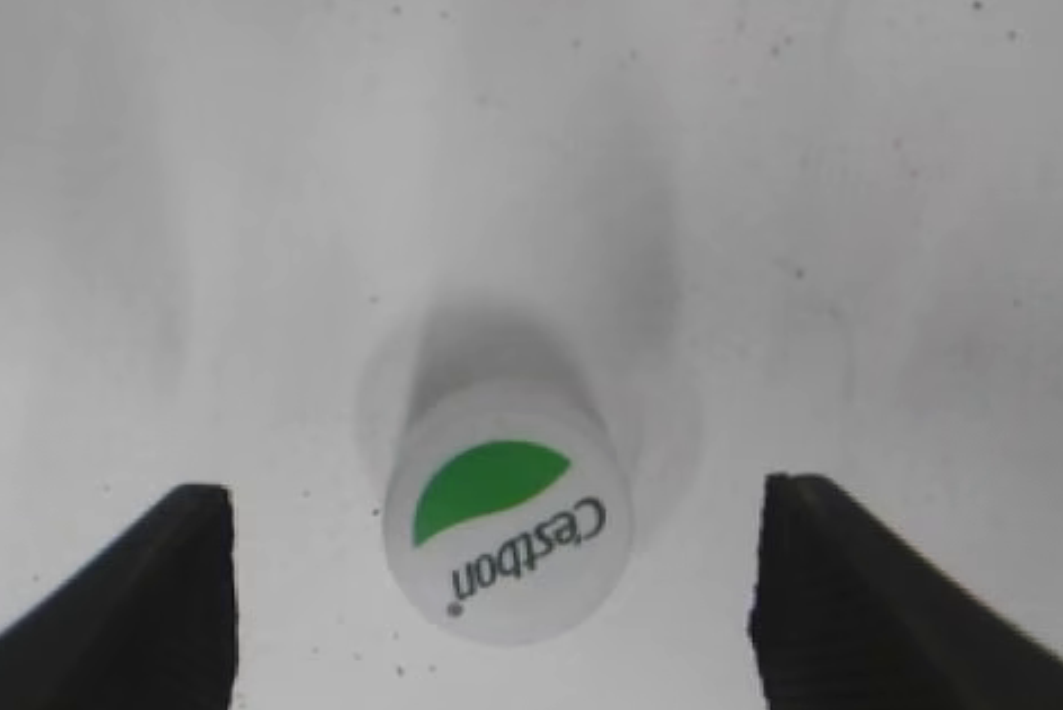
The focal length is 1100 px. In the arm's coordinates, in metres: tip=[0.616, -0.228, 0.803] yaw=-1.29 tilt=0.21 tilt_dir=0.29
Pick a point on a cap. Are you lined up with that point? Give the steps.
Cap: pixel (505, 528)
Where the gripper would land: (502, 529)
Gap right in the image ≈ 0.000 m
Gap up in the image ≈ 0.000 m
Image right, in the arm's axes = (cos(yaw), sin(yaw)) = (cos(-1.29), sin(-1.29)) = (0.277, -0.961)
Image up, in the arm's axes = (-sin(yaw), cos(yaw)) = (0.961, 0.277)
Move = gap right * image right + gap up * image up = 0.000 * (0.277, -0.961) + 0.000 * (0.961, 0.277) = (0.000, 0.000) m
Goal = tip + move = (0.616, -0.228) + (0.000, 0.000) = (0.616, -0.228) m
Distance to move = sqrt(0.000^2 + 0.000^2) = 0.000 m
Lined up (within 0.02 m)? 0.000 < 0.02, so yes
